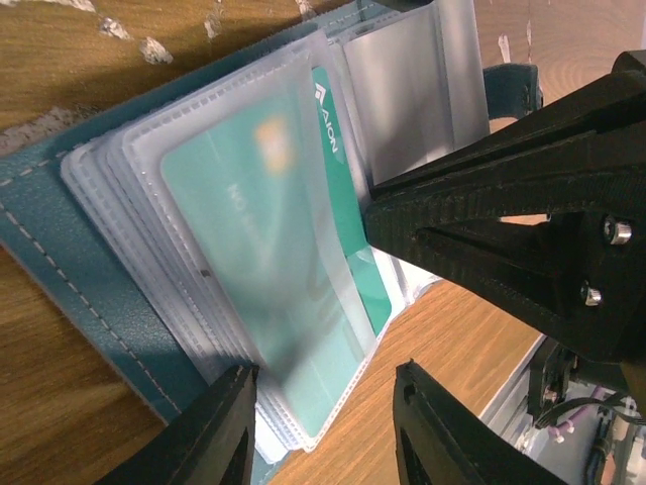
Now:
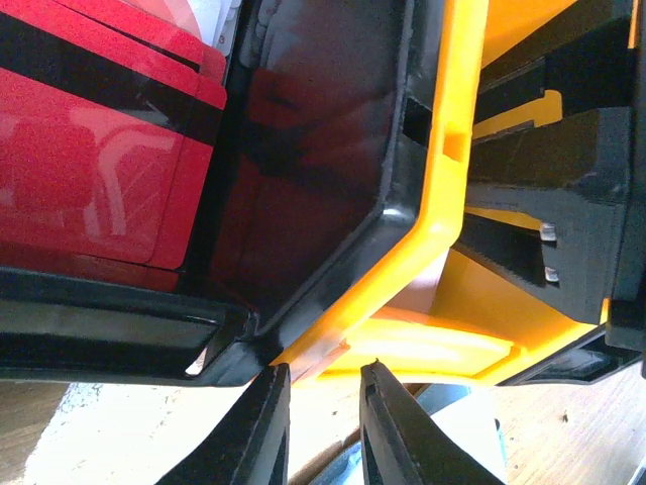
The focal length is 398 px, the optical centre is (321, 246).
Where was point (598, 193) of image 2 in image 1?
moved
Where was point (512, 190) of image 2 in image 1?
moved
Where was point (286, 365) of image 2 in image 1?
moved
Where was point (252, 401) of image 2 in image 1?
on the gripper
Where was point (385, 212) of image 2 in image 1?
moved
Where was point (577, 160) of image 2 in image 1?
moved
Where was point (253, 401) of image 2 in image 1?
on the gripper
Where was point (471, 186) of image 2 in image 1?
moved
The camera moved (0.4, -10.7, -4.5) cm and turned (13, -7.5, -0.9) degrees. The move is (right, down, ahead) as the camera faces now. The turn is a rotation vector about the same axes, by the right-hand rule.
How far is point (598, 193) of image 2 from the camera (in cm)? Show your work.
Match in image 1: it moved, so can't triangulate
Estimated depth: about 6.9 cm
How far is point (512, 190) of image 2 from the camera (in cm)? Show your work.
Match in image 1: it moved, so can't triangulate
Estimated depth: about 8.3 cm
